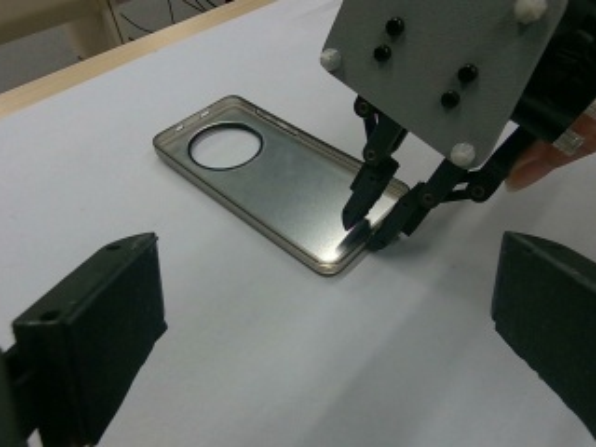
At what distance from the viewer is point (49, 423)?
6.1cm

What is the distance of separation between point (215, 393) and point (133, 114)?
24.8 centimetres

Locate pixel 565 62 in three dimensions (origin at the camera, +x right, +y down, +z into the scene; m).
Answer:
(0.088, -0.053, 0.132)

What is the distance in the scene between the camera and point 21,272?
8.65 inches

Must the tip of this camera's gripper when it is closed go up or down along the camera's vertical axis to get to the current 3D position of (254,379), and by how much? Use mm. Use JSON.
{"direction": "down", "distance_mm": 60}

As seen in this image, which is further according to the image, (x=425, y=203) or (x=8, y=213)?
(x=8, y=213)

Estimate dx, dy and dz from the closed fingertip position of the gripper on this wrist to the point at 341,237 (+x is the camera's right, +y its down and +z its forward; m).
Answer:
(0.016, 0.000, 0.117)

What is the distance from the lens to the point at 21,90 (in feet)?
1.34

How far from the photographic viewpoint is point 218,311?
0.653 feet

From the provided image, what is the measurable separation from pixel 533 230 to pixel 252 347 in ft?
0.56

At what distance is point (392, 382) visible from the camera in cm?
17.2

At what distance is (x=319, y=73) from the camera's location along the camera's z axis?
36.5cm

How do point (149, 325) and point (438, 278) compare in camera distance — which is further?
point (438, 278)

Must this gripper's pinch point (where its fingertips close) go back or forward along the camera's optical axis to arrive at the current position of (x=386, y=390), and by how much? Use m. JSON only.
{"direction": "forward", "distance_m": 0.057}

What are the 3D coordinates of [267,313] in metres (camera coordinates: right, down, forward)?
(-0.015, 0.044, 0.198)

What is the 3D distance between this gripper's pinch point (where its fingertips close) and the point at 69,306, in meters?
0.07

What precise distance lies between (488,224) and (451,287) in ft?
0.18

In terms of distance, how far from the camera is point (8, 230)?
24.3 cm

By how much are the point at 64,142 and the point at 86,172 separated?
4.8 centimetres

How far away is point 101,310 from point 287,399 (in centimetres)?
12.2

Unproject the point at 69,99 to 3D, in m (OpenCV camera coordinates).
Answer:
(-0.200, -0.109, 0.351)

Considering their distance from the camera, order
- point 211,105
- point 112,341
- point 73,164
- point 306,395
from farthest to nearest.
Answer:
point 211,105 → point 73,164 → point 306,395 → point 112,341

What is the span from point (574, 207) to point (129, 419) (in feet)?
0.86

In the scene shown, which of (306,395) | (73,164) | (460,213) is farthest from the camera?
(73,164)

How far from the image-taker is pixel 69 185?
271 mm

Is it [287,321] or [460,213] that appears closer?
[287,321]

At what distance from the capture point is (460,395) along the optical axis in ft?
0.55
